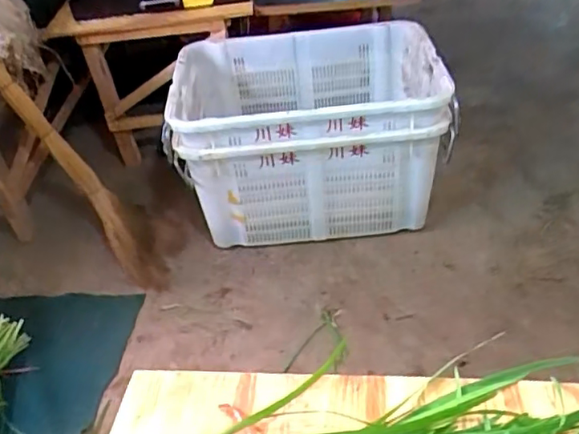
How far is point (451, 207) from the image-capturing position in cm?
183.2

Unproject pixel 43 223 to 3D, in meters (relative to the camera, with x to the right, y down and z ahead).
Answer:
(-0.796, 0.019, 1.890)

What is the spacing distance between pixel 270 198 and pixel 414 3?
0.702 m

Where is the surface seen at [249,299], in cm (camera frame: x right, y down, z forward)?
(-10.2, 21.3, 150.0)

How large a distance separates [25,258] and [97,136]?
549 millimetres

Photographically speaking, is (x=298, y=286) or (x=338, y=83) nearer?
(x=298, y=286)

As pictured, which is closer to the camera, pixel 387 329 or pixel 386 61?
pixel 387 329

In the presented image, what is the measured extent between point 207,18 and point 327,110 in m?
0.511

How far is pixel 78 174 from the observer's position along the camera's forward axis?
5.300 feet

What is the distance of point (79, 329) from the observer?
1492 mm

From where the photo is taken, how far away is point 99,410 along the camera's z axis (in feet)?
4.379

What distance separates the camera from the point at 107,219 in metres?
1.663

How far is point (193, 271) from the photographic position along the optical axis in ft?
5.350

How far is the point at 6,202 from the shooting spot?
166.0 cm

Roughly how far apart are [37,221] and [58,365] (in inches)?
24.27

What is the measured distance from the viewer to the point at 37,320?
1524 mm

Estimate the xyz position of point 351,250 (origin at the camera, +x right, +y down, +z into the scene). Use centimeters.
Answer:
(17.3, 9.3, 162.5)

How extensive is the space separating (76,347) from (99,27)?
83.0 centimetres

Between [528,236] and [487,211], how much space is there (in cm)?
13.8

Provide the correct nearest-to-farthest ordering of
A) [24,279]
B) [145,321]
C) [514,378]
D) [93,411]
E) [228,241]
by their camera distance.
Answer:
1. [514,378]
2. [93,411]
3. [145,321]
4. [228,241]
5. [24,279]

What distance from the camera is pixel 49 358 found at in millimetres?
1450

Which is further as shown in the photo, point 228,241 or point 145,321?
point 228,241

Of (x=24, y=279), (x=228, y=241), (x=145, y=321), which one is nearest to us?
(x=145, y=321)
